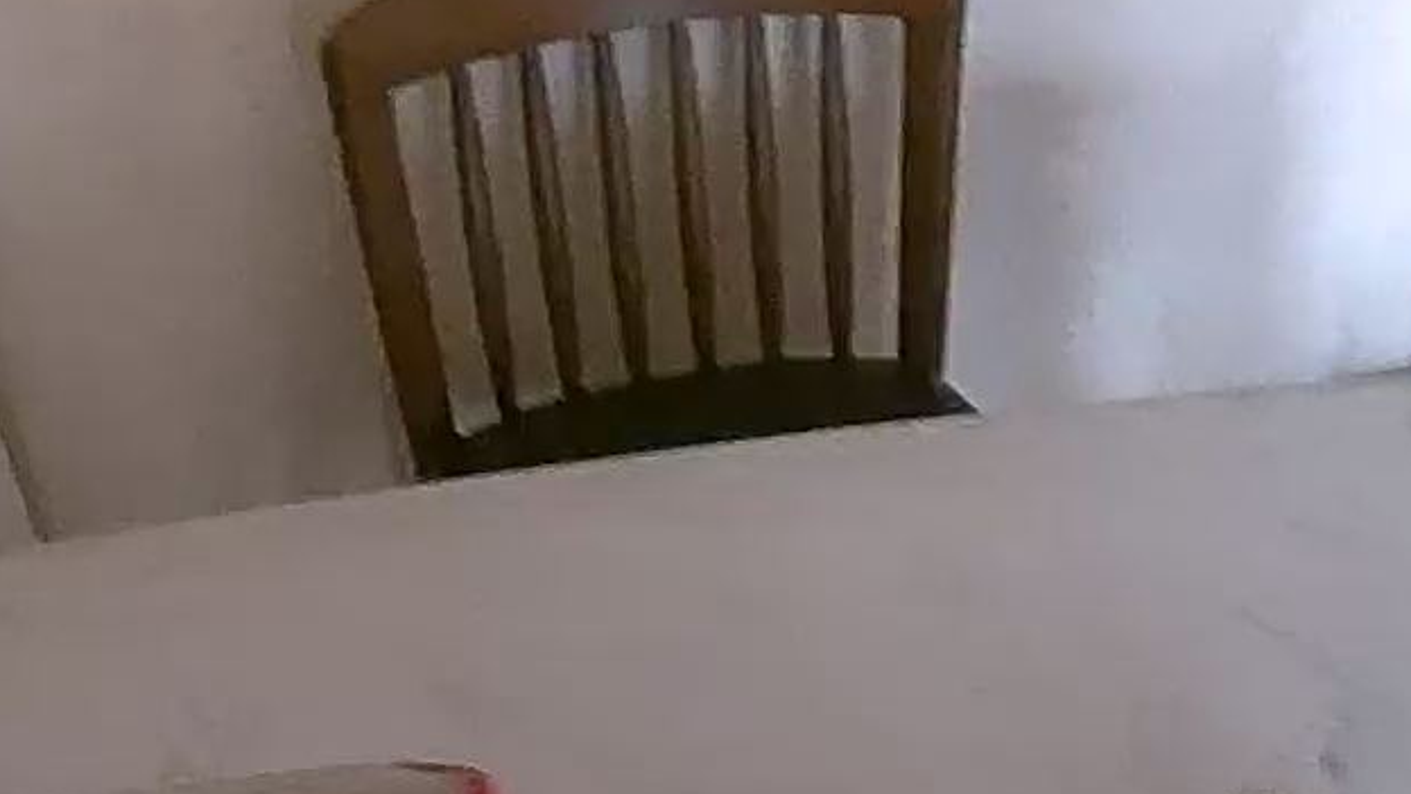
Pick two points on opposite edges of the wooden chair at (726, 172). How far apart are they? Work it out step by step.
Physical span: about 42.6 cm
Edge pixels: (354, 220), (959, 143)
Apparent span = sqrt((959 - 354)^2 + (220 - 143)^2) = 610 px
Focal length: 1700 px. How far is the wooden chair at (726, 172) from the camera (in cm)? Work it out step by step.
Depth = focal length * physical span / apparent span = 1700 * 42.6 / 610 = 118.7 cm
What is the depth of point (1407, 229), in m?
1.483
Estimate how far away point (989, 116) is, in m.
1.297
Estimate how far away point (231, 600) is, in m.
0.572
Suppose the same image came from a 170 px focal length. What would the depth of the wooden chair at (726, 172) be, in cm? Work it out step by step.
Depth = focal length * physical span / apparent span = 170 * 42.6 / 610 = 11.9 cm
